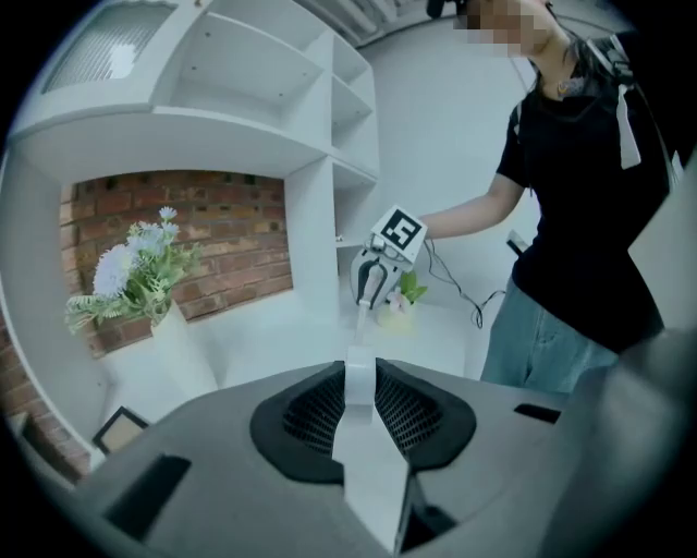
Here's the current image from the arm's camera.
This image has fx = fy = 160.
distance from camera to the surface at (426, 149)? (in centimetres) That's 65 centimetres.
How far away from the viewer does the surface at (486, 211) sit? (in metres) Depth: 0.29 metres.
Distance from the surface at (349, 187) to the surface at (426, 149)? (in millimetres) It's about 468 millimetres.
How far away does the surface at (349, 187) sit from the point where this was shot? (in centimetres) Its depth is about 62 centimetres.
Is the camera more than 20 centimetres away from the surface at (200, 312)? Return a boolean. true
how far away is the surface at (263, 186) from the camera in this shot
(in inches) Close to 20 inches.
